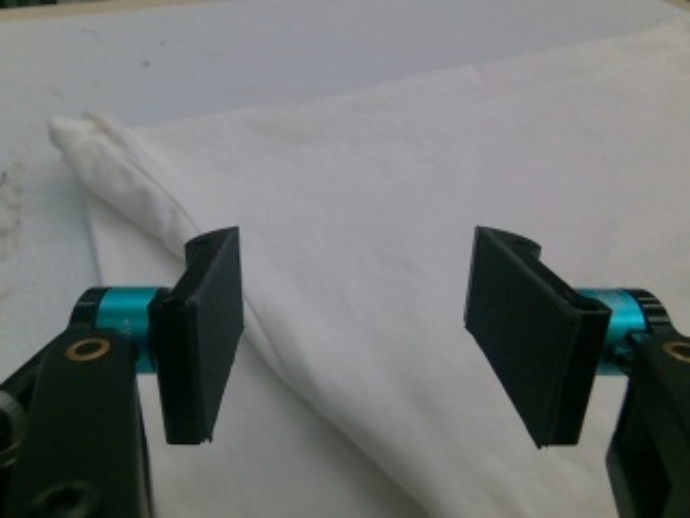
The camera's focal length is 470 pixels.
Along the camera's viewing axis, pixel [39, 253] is 0.183 metres out.
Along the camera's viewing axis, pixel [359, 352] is 0.169 metres out.
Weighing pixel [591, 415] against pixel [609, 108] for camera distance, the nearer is pixel [591, 415].
